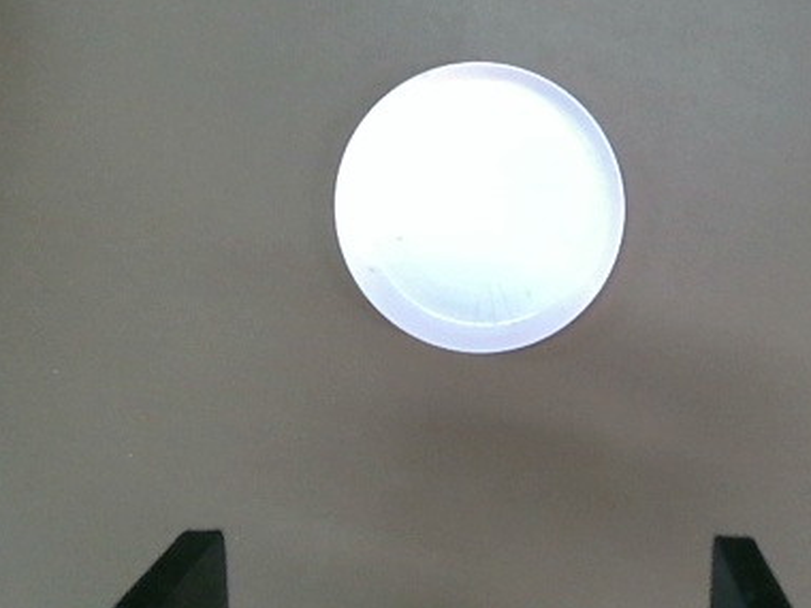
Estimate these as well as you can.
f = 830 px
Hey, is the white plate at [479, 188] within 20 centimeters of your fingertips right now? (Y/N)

N

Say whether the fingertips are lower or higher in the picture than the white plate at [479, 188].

lower

